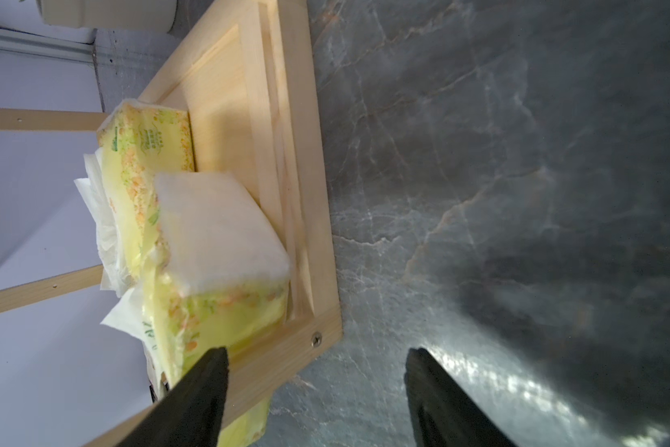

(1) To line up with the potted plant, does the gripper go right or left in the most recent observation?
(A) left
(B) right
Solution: A
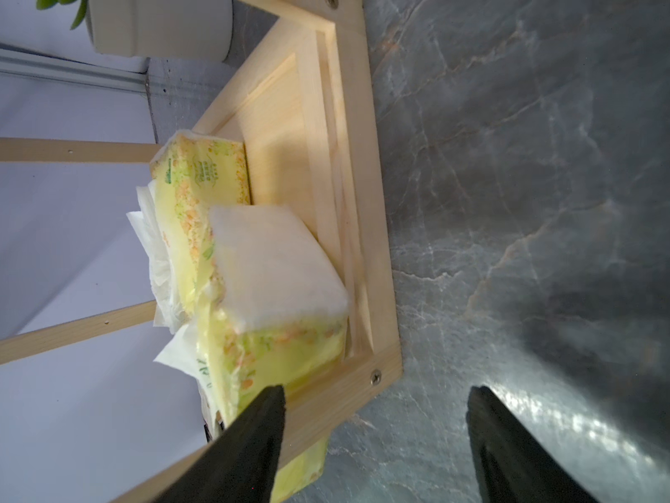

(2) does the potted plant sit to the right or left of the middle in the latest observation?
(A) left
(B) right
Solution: A
